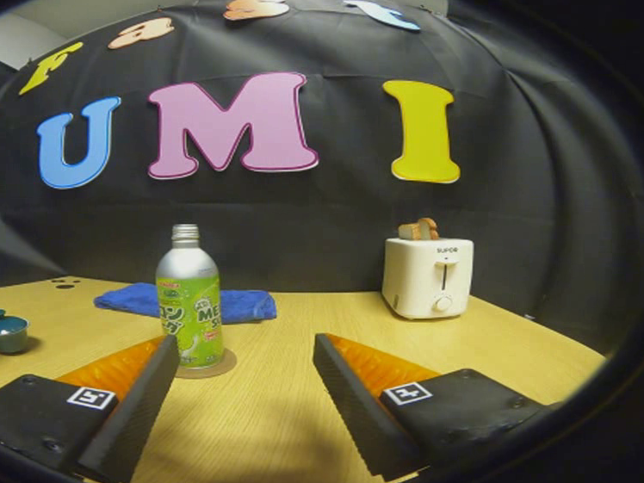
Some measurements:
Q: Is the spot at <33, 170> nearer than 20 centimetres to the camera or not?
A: No.
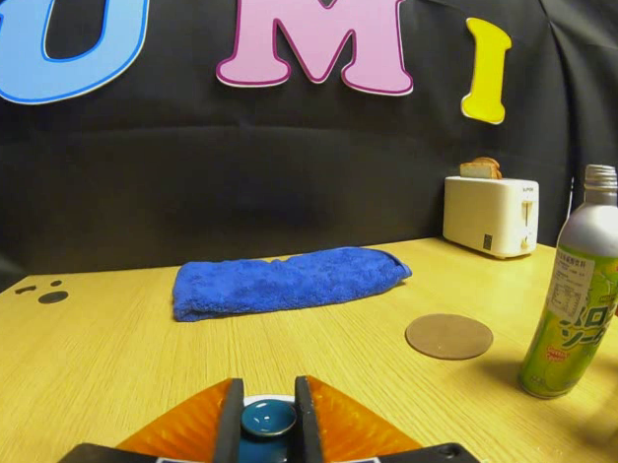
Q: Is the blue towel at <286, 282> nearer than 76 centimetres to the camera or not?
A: Yes.
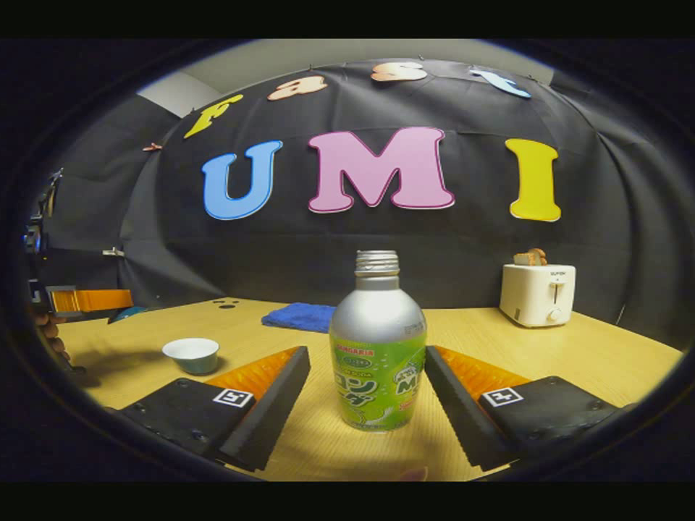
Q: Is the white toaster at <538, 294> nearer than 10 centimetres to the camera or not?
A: No.
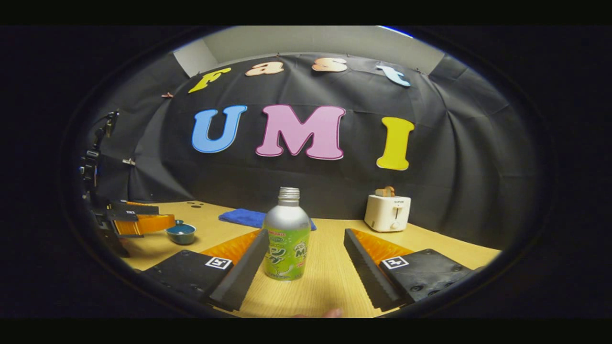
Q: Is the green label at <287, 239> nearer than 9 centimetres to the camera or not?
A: No.
